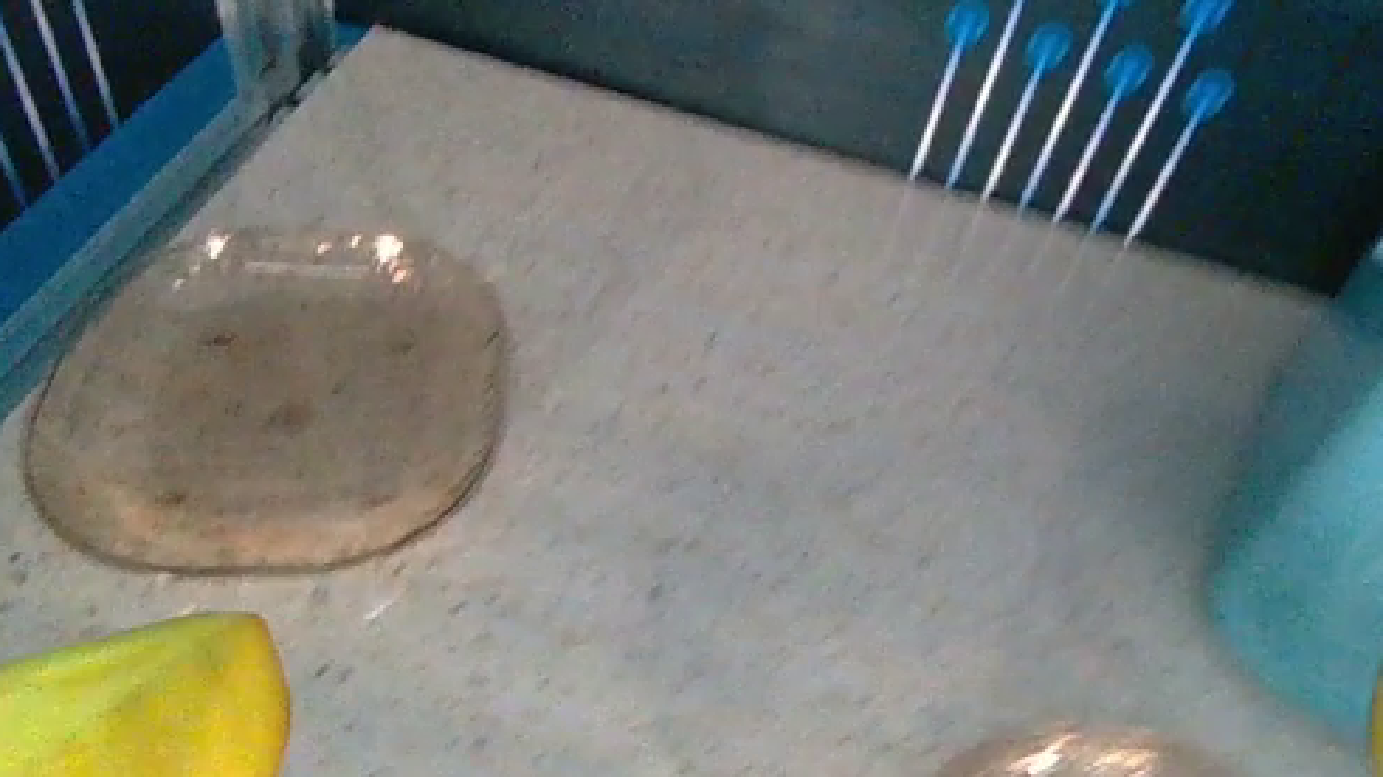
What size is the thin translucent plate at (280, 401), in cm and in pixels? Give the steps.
Actual size ~ 14.9 cm
Edge pixels: (40, 401), (499, 401)
Apparent size = 499 - 40 = 459 px
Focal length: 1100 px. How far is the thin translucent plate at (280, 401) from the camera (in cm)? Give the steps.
Distance from the camera = focal length * actual size / apparent size = 1100 * 14.9 / 459 = 35.7 cm
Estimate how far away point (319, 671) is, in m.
0.32
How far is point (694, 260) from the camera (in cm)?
46.6
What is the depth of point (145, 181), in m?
0.45
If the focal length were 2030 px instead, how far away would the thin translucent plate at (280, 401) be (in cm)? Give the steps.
Distance from the camera = focal length * actual size / apparent size = 2030 * 14.9 / 459 = 65.9 cm
